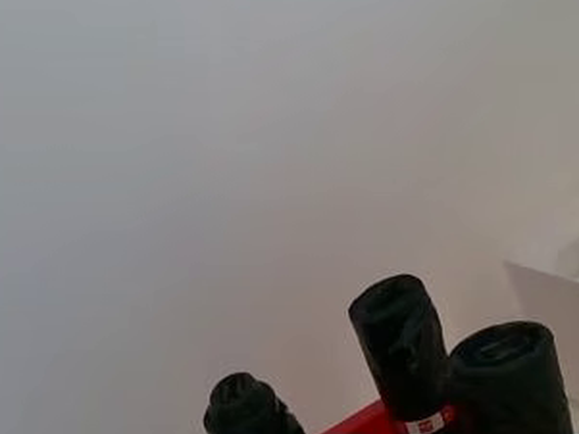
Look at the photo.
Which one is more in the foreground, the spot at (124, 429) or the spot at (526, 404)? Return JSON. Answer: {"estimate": "spot at (526, 404)"}
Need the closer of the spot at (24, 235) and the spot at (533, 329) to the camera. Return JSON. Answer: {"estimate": "spot at (533, 329)"}
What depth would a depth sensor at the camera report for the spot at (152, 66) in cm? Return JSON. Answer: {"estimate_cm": 48.7}
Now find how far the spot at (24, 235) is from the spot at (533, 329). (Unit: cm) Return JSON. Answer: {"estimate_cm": 30.5}
